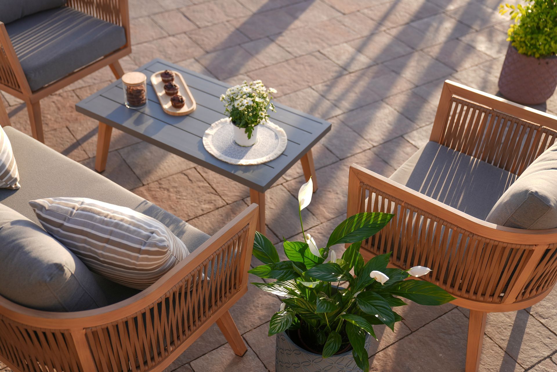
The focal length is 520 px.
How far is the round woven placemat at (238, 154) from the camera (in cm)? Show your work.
Opposite edges: (202, 138), (287, 144)
Real size ≈ 40.3 cm
Size in the image = sqrt((287 - 202)^2 + (144 - 138)^2) = 85 px
Depth = focal length * real size / size in the image = 520 * 40.3 / 85 = 246.5 cm
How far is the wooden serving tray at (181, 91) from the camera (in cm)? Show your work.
Opposite edges: (163, 70), (183, 115)
Real size ≈ 25.9 cm
Size in the image = sqrt((183 - 163)^2 + (115 - 70)^2) = 49 px
Depth = focal length * real size / size in the image = 520 * 25.9 / 49 = 274.9 cm
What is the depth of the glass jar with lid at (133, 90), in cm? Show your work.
Opposite edges: (133, 71), (133, 108)
Real size ≈ 18.7 cm
Size in the image = 108 - 71 = 37 px
Depth = focal length * real size / size in the image = 520 * 18.7 / 37 = 262.8 cm
